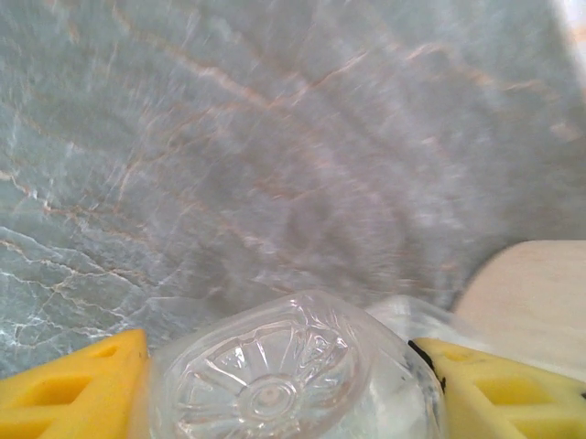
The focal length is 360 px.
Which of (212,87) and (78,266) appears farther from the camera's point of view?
(212,87)

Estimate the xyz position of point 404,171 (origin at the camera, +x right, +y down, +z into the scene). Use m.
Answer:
(0.068, -0.029, 0.211)

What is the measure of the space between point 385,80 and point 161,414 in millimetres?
195

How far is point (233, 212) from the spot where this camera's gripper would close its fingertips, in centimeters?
8.5

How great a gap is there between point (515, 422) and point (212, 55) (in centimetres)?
16.3

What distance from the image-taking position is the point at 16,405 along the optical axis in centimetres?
6.1

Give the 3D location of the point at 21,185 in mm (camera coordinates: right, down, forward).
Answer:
(-97, -13, 129)

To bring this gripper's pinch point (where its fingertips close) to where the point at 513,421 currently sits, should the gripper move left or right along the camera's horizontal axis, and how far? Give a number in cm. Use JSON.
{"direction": "right", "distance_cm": 3.4}

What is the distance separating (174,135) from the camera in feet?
0.500

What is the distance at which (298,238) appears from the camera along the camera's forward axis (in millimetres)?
180

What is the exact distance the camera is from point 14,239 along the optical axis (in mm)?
128

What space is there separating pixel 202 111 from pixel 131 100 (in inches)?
1.14

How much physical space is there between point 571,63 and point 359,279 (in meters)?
0.269

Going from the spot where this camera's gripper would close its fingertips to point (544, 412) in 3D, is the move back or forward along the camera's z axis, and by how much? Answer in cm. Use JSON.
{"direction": "back", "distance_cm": 3.7}

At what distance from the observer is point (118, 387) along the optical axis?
6.6 cm

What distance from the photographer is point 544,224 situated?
0.914ft

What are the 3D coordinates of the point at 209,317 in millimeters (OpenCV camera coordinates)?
(-35, 44, 161)

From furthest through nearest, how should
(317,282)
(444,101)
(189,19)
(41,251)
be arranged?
(444,101), (317,282), (189,19), (41,251)

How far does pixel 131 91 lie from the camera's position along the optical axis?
0.145 metres

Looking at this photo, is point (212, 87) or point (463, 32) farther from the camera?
point (463, 32)

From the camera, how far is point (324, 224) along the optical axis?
0.187 metres

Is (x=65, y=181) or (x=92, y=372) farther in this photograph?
(x=65, y=181)

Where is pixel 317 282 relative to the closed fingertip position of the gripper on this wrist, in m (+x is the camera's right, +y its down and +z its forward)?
(0.014, -0.003, 0.092)

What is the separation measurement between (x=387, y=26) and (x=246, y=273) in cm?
15.9

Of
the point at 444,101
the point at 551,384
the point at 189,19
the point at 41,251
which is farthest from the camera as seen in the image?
the point at 444,101

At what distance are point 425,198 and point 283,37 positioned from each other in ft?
0.404

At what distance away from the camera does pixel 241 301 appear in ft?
0.548
